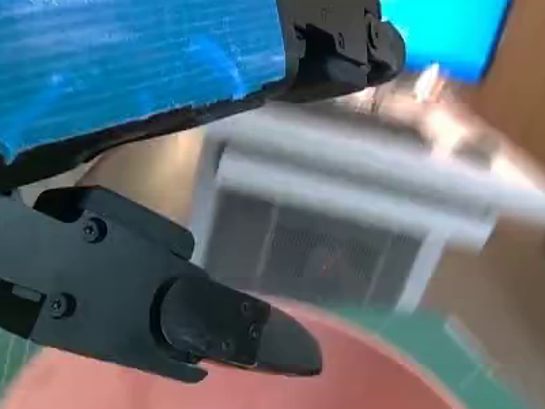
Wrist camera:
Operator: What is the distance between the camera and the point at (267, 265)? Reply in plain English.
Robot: About 1265 millimetres from the camera.
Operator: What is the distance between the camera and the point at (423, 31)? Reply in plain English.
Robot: About 996 millimetres from the camera.
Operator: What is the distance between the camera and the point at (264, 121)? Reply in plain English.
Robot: About 943 millimetres from the camera.
